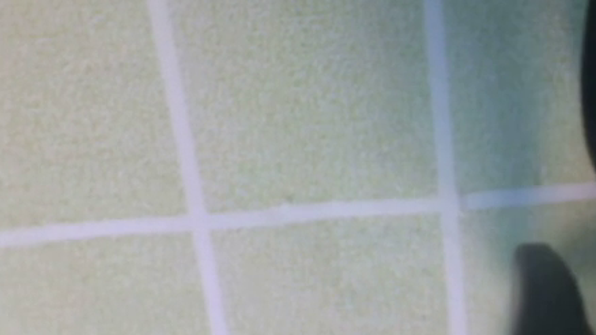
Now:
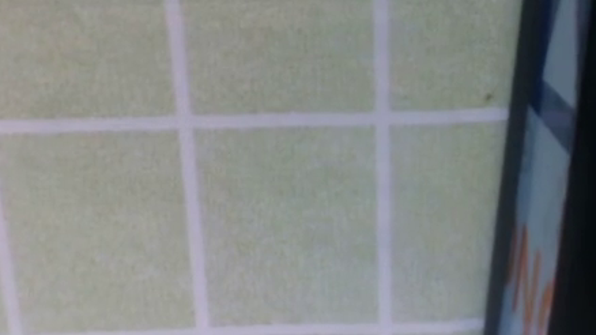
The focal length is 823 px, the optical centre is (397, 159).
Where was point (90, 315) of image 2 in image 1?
out of view
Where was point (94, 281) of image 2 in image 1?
out of view
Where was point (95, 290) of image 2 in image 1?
out of view
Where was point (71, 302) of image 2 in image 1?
out of view
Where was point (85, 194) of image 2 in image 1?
out of view
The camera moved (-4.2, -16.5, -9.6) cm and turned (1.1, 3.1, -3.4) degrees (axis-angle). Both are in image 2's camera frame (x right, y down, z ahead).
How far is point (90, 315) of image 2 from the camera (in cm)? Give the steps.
Match in image 1: out of view, so can't triangulate
Depth by eye ≈ 17.7 cm
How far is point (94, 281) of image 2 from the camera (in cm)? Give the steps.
Match in image 1: out of view, so can't triangulate
Depth by eye ≈ 17.4 cm
